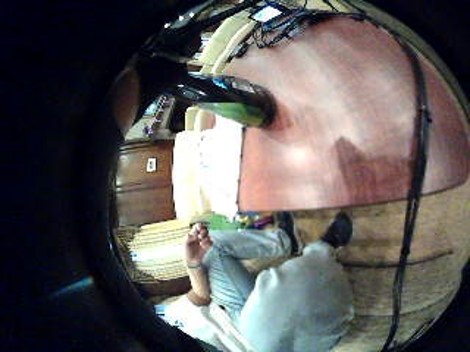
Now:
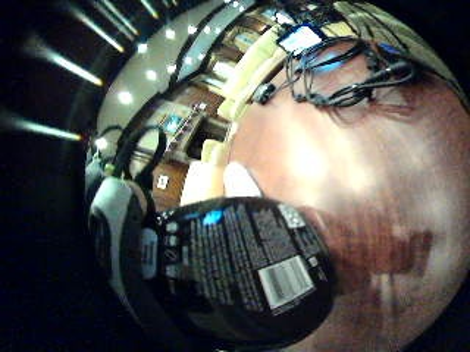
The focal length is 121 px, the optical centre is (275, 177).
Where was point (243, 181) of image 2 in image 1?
hidden
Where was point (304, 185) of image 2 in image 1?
[259, 82]
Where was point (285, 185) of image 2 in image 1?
hidden
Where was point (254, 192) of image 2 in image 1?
hidden
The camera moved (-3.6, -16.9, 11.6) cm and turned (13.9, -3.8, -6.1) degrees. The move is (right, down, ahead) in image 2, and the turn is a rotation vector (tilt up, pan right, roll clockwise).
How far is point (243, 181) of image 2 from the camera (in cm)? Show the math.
Same point in image 1: hidden, so can't triangulate
Depth by eye ~ 22.7 cm
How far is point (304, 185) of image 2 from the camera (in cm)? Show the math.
Same point in image 1: (259, 82)
Lens distortion: too large to triangulate
Depth by eye ~ 14.5 cm
